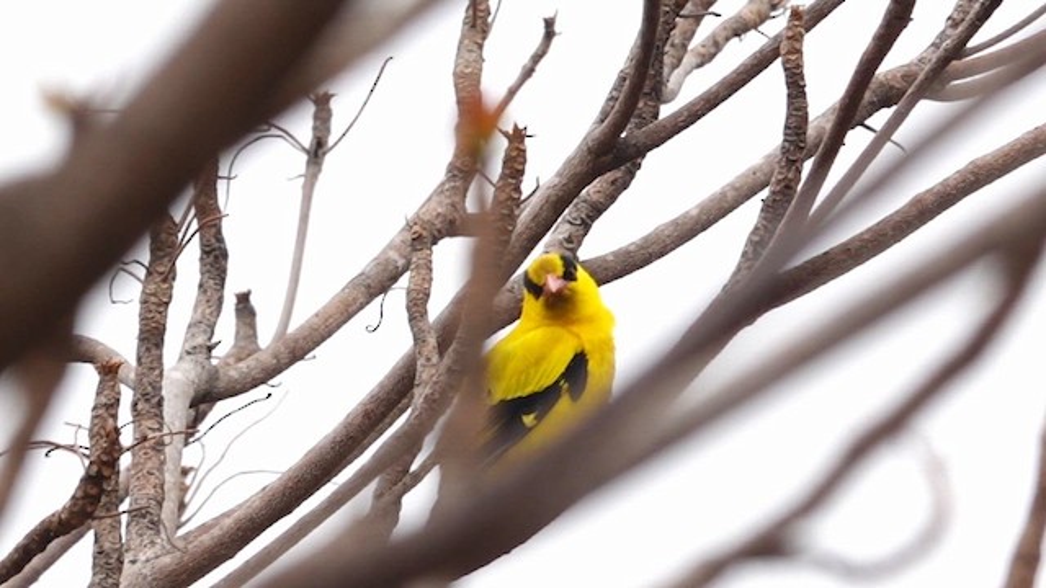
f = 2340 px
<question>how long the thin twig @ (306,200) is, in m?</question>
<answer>About 0.210 meters, I think.</answer>
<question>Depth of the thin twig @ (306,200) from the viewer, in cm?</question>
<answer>The camera is 193.8 centimeters from the thin twig @ (306,200).</answer>
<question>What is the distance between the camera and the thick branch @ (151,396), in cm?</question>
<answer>It's 159.1 centimeters away.</answer>
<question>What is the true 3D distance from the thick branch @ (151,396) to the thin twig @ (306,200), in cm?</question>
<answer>Around 38.4 centimeters, point to point.</answer>
